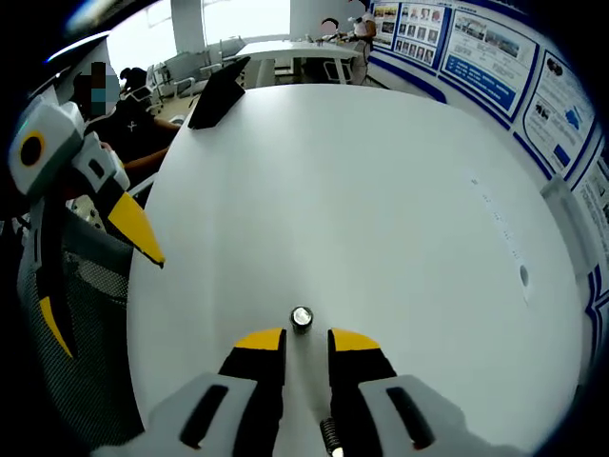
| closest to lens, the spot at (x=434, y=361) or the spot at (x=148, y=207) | The spot at (x=434, y=361). |
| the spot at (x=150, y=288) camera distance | 171 millimeters. |
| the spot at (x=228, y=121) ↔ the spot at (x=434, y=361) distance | 517 millimeters. |
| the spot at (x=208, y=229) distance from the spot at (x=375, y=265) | 190 millimeters. |
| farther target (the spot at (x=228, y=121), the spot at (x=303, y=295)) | The spot at (x=228, y=121). |
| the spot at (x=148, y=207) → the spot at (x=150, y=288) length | 134 millimeters. |
